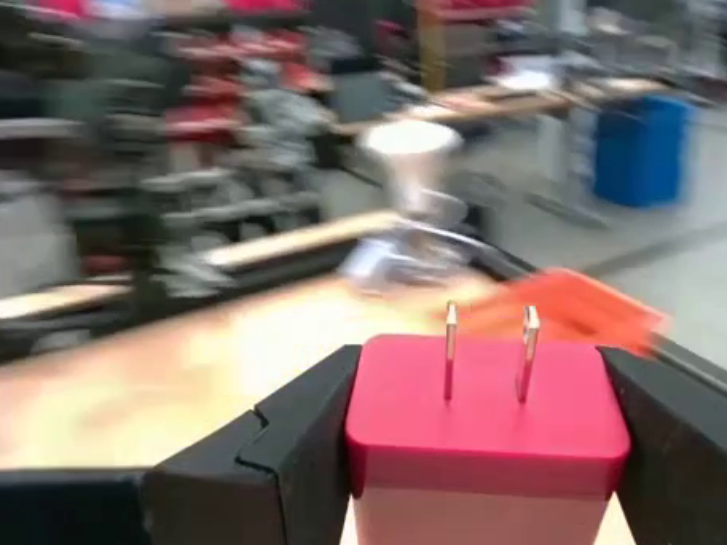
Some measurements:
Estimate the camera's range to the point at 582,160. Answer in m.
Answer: 3.15
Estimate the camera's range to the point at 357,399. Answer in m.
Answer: 0.08
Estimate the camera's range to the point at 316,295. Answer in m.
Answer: 0.60
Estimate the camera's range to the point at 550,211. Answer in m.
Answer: 3.23
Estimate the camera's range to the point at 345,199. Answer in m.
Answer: 3.53
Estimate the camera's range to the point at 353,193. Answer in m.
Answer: 3.60
